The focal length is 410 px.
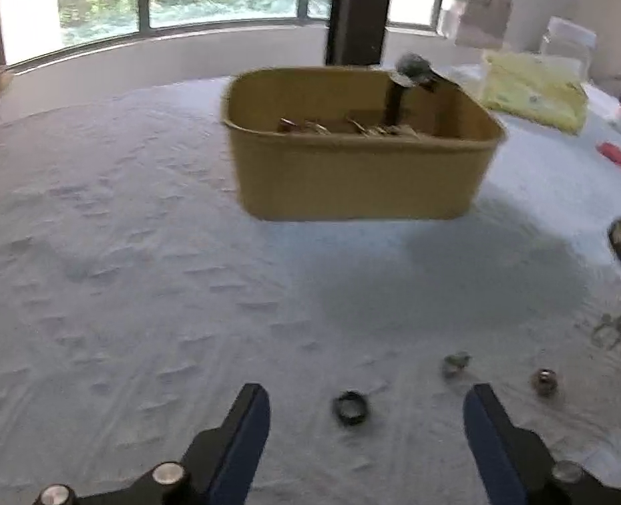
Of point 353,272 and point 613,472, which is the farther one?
point 353,272

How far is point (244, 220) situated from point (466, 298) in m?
0.127

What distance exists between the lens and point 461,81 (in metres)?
0.457

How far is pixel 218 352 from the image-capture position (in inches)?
6.43

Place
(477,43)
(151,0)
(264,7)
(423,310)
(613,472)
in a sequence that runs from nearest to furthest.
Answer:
1. (613,472)
2. (423,310)
3. (151,0)
4. (264,7)
5. (477,43)

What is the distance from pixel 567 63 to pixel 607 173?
0.468 feet

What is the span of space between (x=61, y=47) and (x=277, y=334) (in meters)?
2.073

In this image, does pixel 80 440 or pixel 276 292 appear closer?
pixel 80 440

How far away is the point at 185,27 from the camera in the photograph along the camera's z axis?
1.670m

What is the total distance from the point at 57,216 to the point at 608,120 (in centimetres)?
61.9

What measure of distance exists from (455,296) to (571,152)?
0.855 feet

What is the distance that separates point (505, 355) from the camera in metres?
0.165

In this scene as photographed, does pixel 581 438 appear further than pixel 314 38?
No

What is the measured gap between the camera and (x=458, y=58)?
1.979 metres

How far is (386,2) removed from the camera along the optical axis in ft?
1.675

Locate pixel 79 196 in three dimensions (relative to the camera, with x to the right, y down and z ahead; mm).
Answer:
(-157, -40, 245)

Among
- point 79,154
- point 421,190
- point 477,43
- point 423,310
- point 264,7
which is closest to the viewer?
point 423,310

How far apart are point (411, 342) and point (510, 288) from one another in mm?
68

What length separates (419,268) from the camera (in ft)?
0.672

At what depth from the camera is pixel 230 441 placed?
85 millimetres

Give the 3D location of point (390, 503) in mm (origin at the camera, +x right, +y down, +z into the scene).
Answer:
(25, 85, 118)

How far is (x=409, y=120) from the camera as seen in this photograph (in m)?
0.296

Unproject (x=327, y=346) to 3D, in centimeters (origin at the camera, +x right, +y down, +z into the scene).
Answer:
(0.7, 3.9, 16.8)
